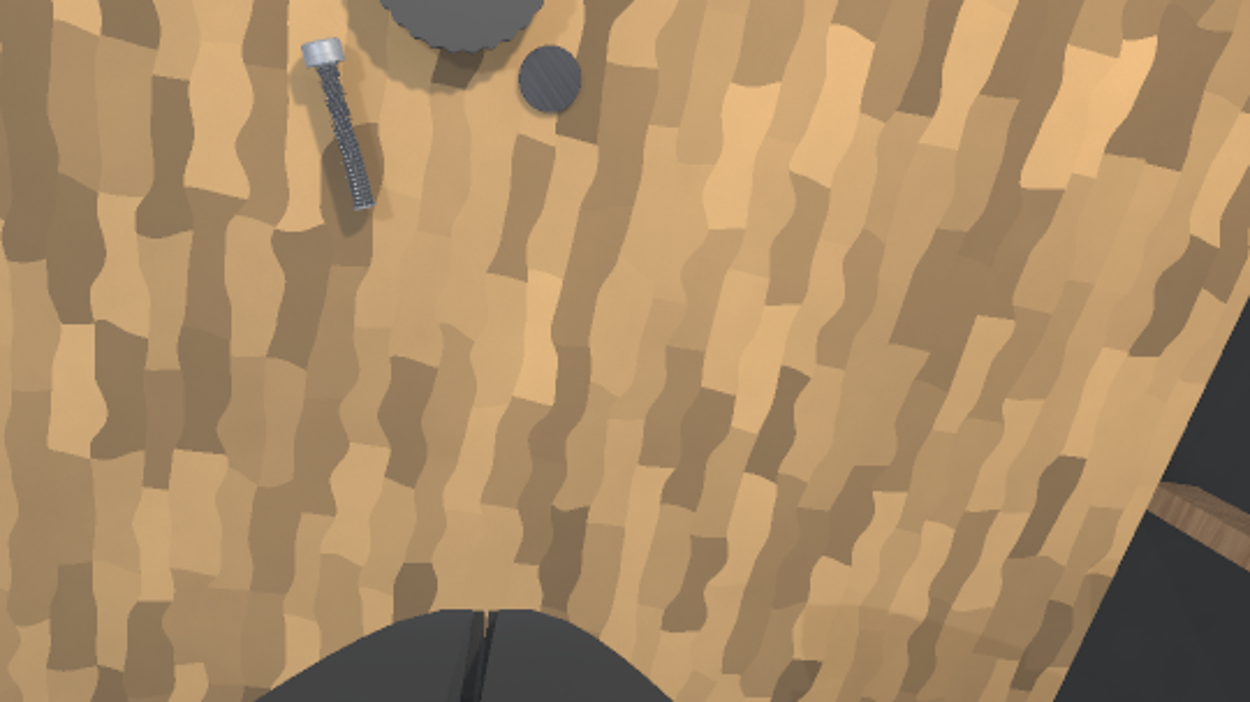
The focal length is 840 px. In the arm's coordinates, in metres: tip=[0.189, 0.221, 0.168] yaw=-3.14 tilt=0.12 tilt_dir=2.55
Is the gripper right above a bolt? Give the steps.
Bolt: at (339, 114)
Spot straight below the gripper: (468, 343)
Error right in the image ≈ -0.038 m
Error up in the image ≈ 0.079 m
Image right, in the arm's axes = (cos(yaw), sin(yaw)) = (cos(-3.14), sin(-3.14)) = (-1.000, -0.002)
Image up, in the arm's axes = (-sin(yaw), cos(yaw)) = (0.002, -1.000)
Move = error right * image right + error up * image up = -0.038 * (-1.000, -0.002) + 0.079 * (0.002, -1.000) = (0.038, -0.079) m
Target = tip + move = (0.189, 0.221) + (0.038, -0.079) = (0.227, 0.142) m
Distance to move = sqrt(0.038^2 + (-0.079)^2) = 0.088 m
Lined up (within 0.02 m)? 0.088 >= 0.02, so no
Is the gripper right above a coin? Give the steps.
Coin: at (549, 79)
Spot straight below the gripper: (468, 343)
Error right in the image ≈ 0.030 m
Error up in the image ≈ 0.090 m
Image right, in the arm's axes = (cos(yaw), sin(yaw)) = (cos(-3.14), sin(-3.14)) = (-1.000, -0.002)
Image up, in the arm's axes = (-sin(yaw), cos(yaw)) = (0.002, -1.000)
Move = error right * image right + error up * image up = 0.030 * (-1.000, -0.002) + 0.090 * (0.002, -1.000) = (-0.030, -0.090) m
Target = tip + move = (0.189, 0.221) + (-0.030, -0.090) = (0.159, 0.131) m
Distance to move = sqrt((-0.030)^2 + (-0.090)^2) = 0.095 m
Lined up (within 0.02 m)? 0.095 >= 0.02, so no
